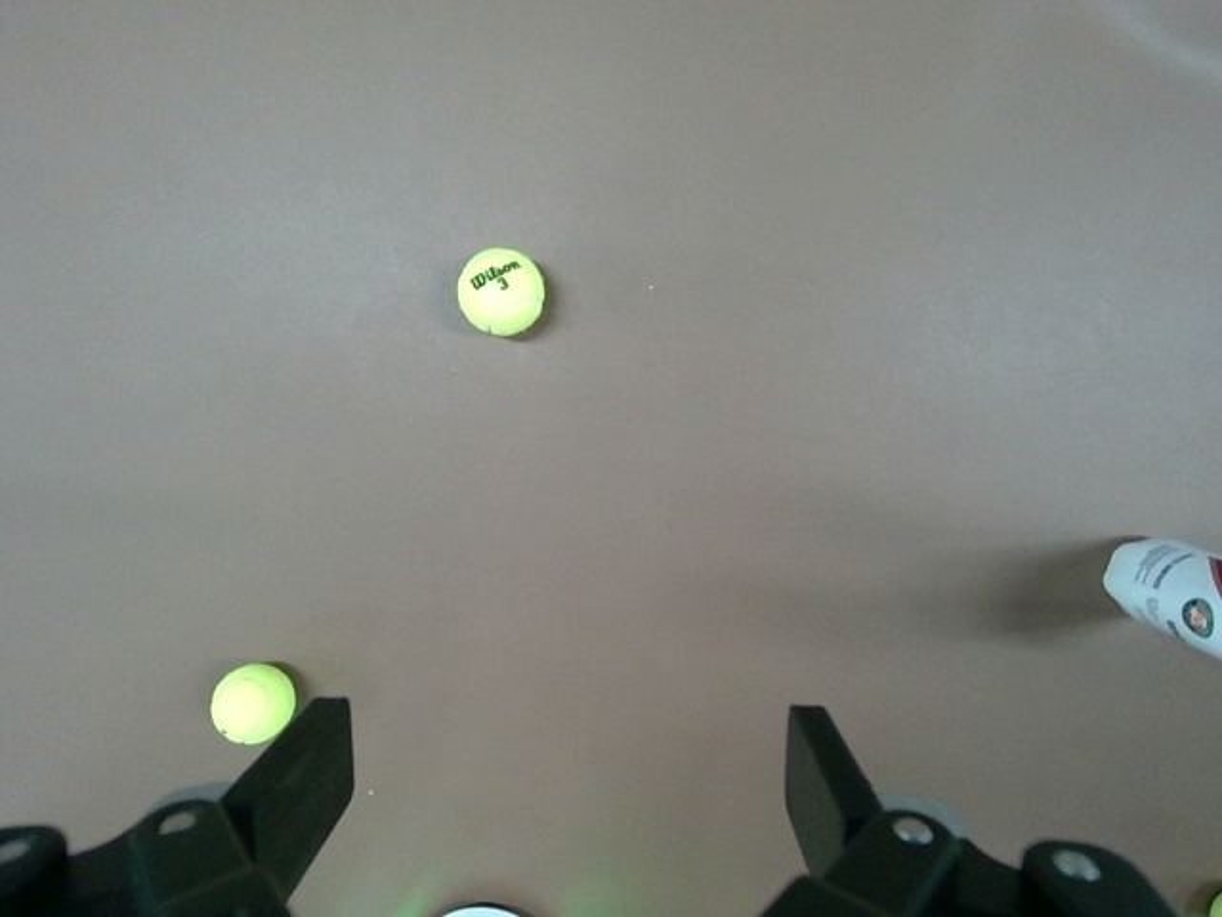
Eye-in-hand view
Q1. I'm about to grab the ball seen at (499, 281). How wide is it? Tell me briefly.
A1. Probably around 2.7 inches.

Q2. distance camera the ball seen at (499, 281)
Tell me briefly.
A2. I'd say 22.5 inches.

